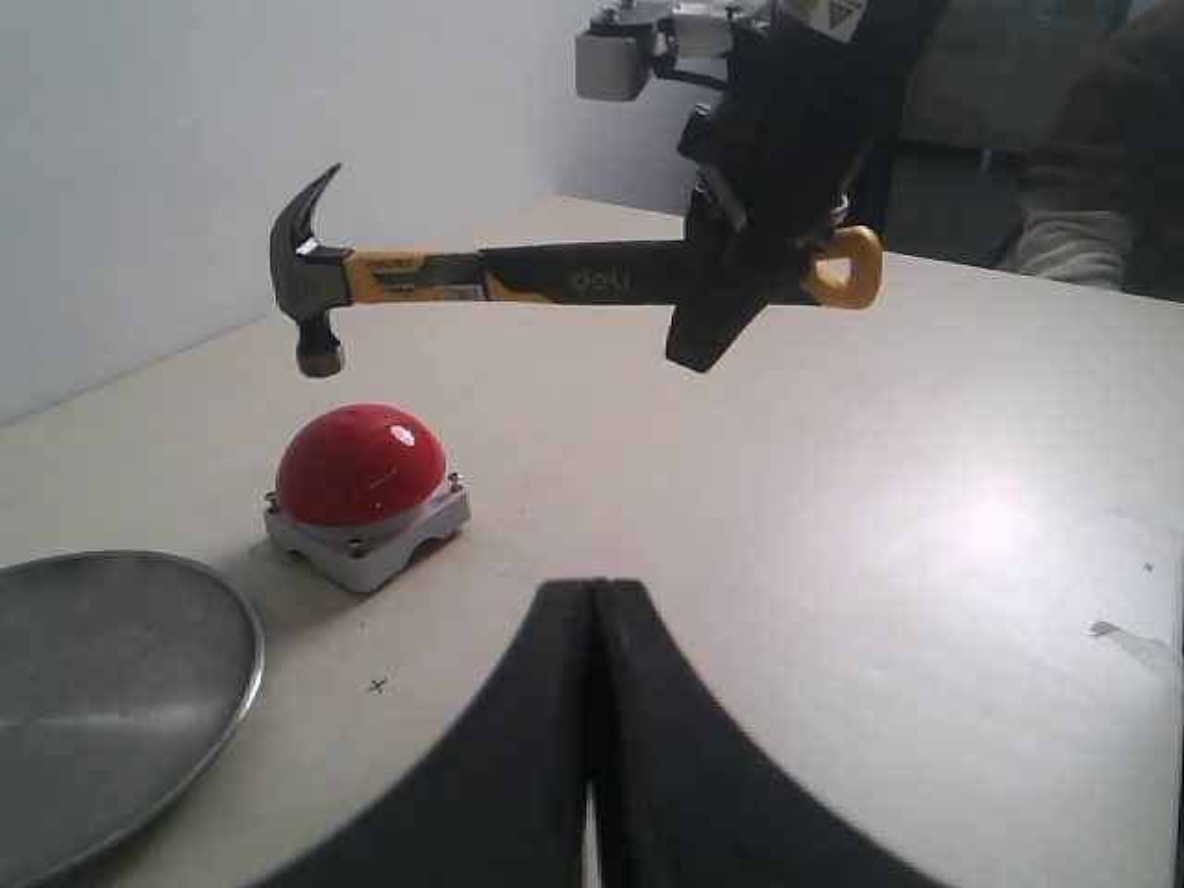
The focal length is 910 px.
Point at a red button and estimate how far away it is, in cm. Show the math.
Location: (363, 463)
Edge pixels: (280, 465), (444, 465)
Apparent size = 444 - 280 = 164 px
Real size: about 8.8 cm
Distance = focal length * real size / apparent size = 910 * 8.8 / 164 = 48.8 cm
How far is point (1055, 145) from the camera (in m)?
1.140
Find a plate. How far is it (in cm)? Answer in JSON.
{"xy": [130, 648], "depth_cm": 44.1}
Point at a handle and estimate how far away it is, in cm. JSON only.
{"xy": [857, 245], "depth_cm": 37.1}
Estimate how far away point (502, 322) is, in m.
0.795
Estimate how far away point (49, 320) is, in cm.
64.3
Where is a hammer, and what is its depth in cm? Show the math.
Location: (319, 278)
Edge pixels: (270, 271), (881, 262)
Apparent size = sqrt((881 - 270)^2 + (271 - 262)^2) = 611 px
Real size: about 27.1 cm
Distance = focal length * real size / apparent size = 910 * 27.1 / 611 = 40.4 cm
